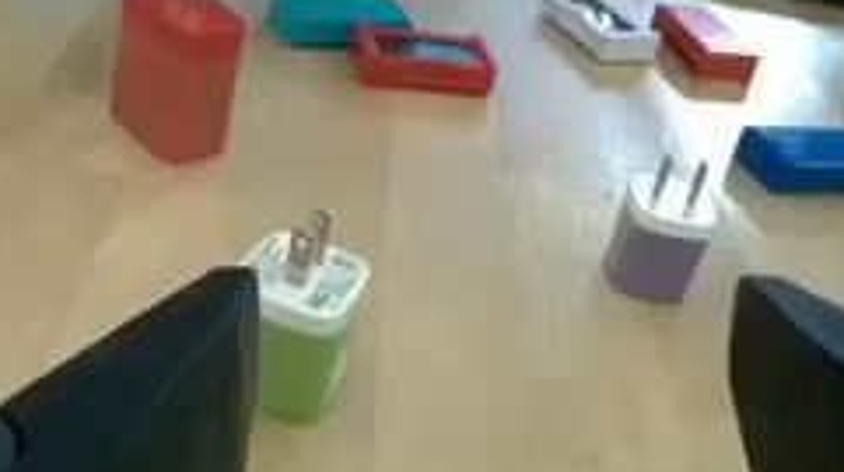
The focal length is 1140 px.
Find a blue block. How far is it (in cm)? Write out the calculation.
Position in the image: (316, 19)
Edges: (267, 17), (404, 17)
Size in pixels = 404 - 267 = 137 px
Real size ≈ 6.7 cm
Depth = focal length · real size / size in pixels = 1140 · 6.7 / 137 = 55.8 cm
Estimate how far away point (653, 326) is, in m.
0.389
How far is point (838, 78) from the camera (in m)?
0.645
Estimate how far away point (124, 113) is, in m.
0.433
